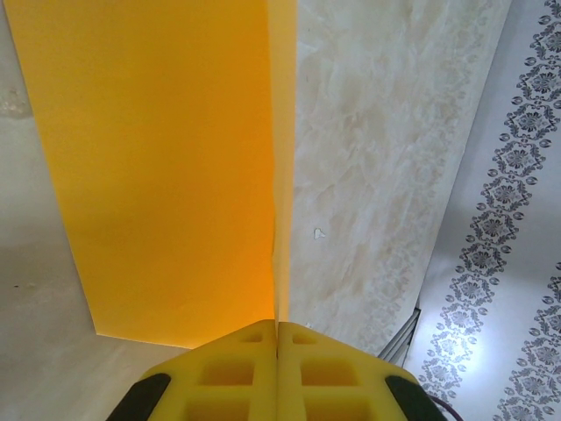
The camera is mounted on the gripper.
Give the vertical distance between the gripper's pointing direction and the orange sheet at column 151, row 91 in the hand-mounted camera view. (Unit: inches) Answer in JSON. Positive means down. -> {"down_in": -2.4}
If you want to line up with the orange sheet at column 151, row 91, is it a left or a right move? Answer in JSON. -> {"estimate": "left"}
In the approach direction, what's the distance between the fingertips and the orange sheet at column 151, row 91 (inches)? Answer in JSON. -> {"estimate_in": 1.0}
